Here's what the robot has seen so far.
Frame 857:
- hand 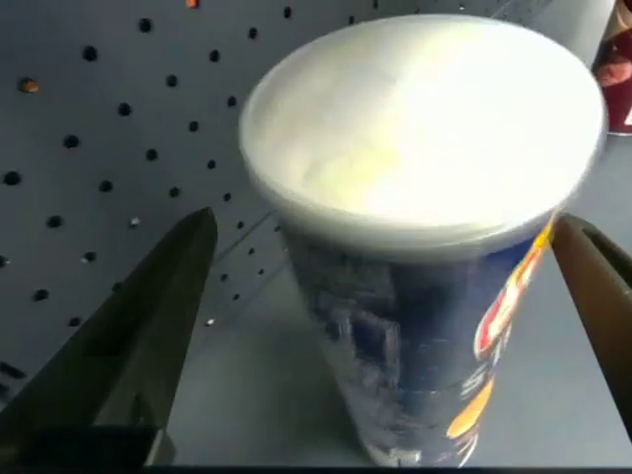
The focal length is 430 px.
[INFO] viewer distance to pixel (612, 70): 0.317 m
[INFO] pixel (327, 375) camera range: 0.267 m
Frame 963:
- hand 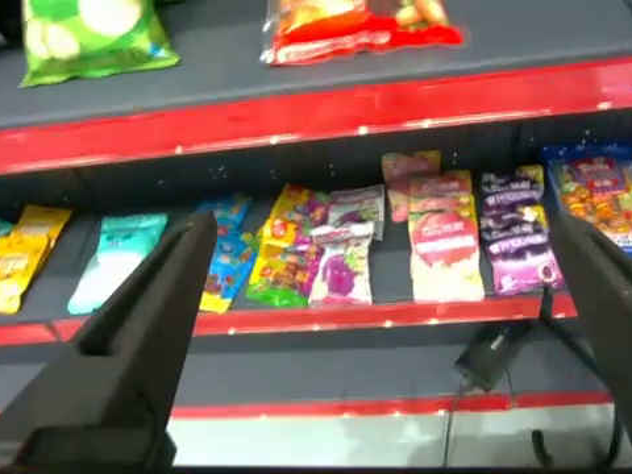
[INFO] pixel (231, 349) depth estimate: 1.121 m
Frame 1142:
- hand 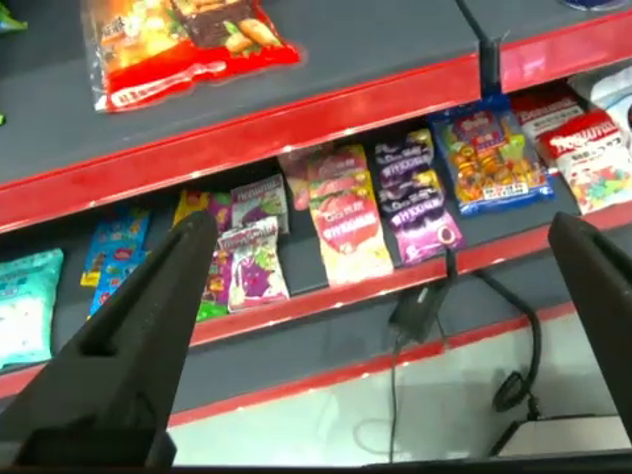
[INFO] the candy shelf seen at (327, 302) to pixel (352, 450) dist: 0.513 m
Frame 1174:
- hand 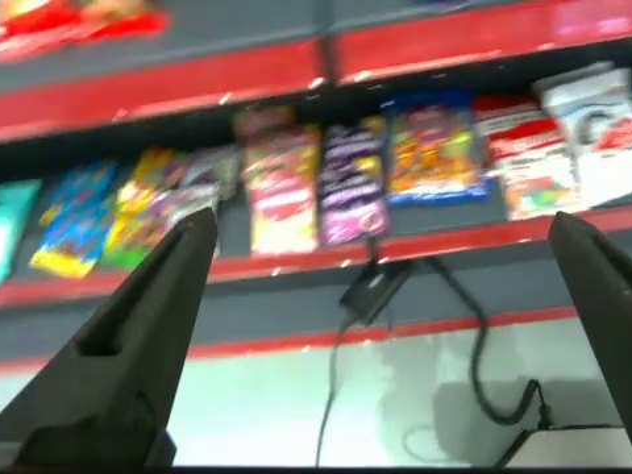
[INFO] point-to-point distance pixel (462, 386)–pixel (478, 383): 0.040 m
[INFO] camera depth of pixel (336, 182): 0.791 m
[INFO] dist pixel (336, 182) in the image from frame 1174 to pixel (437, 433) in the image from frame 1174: 0.678 m
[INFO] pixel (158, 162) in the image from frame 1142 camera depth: 0.384 m
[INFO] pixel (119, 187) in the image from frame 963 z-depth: 0.967 m
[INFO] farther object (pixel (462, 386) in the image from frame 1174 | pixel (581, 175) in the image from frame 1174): Pixel (462, 386) in the image from frame 1174
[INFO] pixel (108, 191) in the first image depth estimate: 0.217 m
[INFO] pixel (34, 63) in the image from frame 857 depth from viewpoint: 0.176 m
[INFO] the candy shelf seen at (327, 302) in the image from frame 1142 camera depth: 0.739 m
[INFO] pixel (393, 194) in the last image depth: 0.737 m
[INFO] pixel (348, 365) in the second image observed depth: 1.028 m
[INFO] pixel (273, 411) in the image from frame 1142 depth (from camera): 1.100 m
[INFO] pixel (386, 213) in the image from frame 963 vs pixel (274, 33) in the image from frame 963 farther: Pixel (386, 213) in the image from frame 963
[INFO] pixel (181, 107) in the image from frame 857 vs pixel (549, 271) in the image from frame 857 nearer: Pixel (181, 107) in the image from frame 857
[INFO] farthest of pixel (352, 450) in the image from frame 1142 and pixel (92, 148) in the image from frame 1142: Pixel (352, 450) in the image from frame 1142
